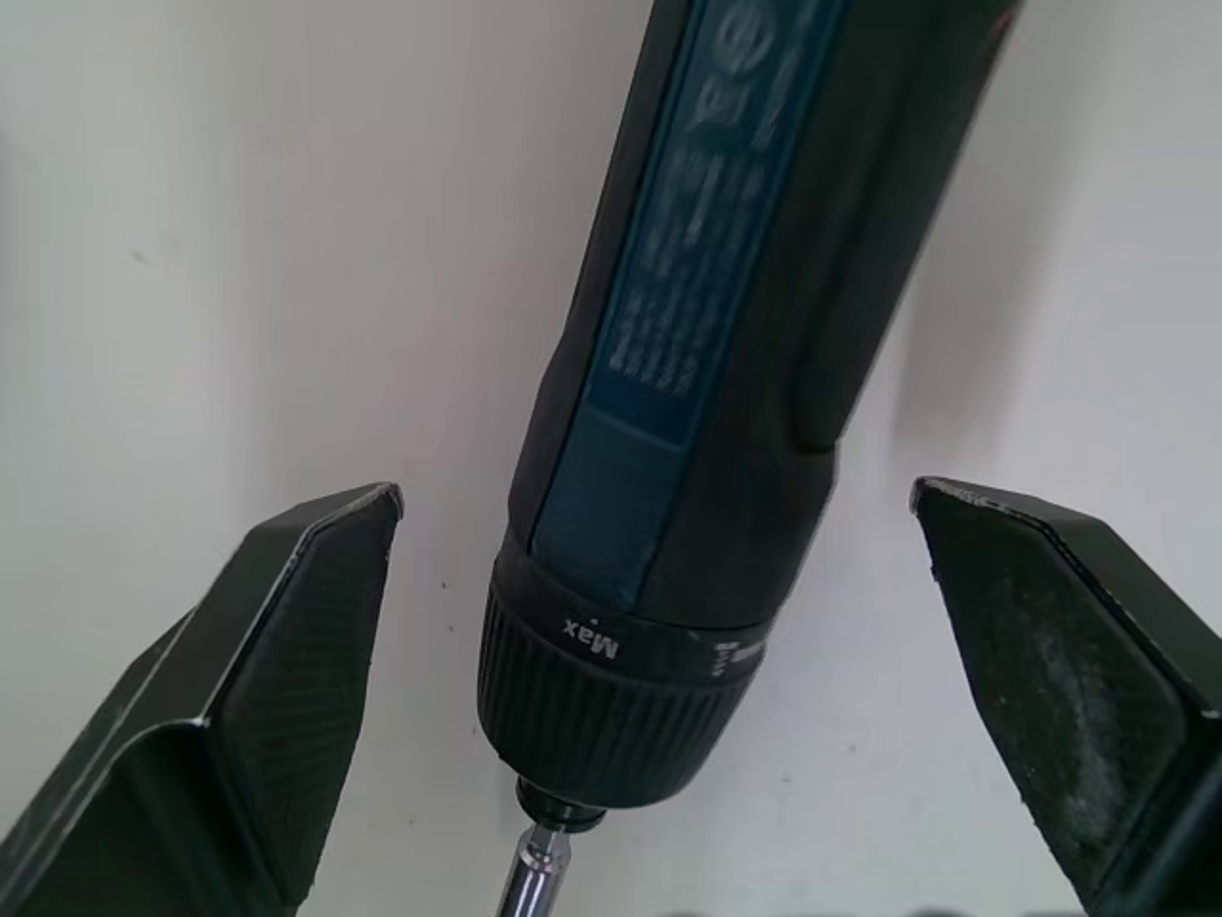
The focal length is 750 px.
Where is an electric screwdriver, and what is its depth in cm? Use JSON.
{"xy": [791, 128], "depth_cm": 7.2}
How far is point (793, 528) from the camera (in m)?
0.09
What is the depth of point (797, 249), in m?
0.07
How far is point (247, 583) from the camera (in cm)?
7.0
